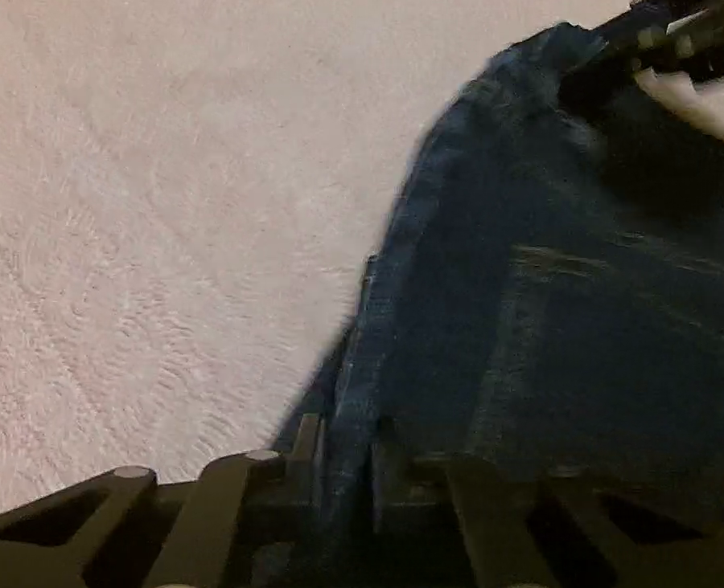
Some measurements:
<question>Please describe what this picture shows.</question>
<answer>The picture shows a dark blue denim garment over a pale pink, textured fabric surface, with the dark jaws of a gripper along the bottom edge and another dark object at the upper right.</answer>
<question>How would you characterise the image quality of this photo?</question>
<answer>The image is rather dim and grainy, with some blur and little detail in the darkest areas.</answer>
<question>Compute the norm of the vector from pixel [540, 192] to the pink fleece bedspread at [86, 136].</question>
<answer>6.7 inches</answer>
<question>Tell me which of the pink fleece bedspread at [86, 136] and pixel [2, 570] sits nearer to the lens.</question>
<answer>pixel [2, 570]</answer>
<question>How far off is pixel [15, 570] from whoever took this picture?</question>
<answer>2.4 inches</answer>
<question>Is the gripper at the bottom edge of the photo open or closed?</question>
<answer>The gripper is nearly closed, with only a narrow gap between its two jaws.</answer>
